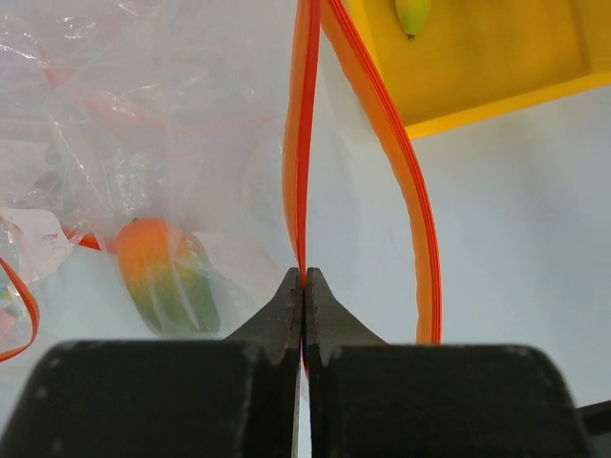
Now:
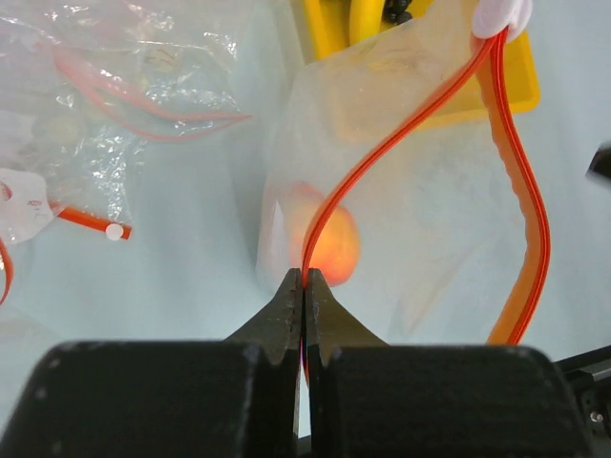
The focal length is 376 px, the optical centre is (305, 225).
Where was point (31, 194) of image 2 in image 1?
[44, 229]
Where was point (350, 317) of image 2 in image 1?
on the gripper
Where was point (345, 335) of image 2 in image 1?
on the gripper
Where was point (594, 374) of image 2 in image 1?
out of view
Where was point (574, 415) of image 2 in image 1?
on the gripper
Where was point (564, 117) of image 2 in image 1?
out of view
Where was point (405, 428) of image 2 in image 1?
on the gripper
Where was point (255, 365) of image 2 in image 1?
on the gripper
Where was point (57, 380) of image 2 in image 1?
on the gripper
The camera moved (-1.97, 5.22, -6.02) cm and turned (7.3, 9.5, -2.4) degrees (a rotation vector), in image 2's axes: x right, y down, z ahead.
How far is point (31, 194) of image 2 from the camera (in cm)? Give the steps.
Same point in image 1: (44, 229)
Lens distortion: small
With the camera's turn undone = (44, 229) rotated by (-7.3, -9.5, 2.4) degrees = (-65, 267)
Shift in x = -65 - 31 = -96 px
Pixels from centre = -65 - 305 = -370 px
Depth = (focal length * move right - pixels from centre * move ahead) / shift = (376 * (-1.97) - (-370) * (-6.02)) / (-96) = (-740.72 - 2227.4) / (-96) = -2968.12 / (-96) = 30.9 cm
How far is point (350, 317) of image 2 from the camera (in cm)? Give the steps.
Same point in image 1: it moves with the camera, so can't triangulate
Depth by eye: about 9.4 cm
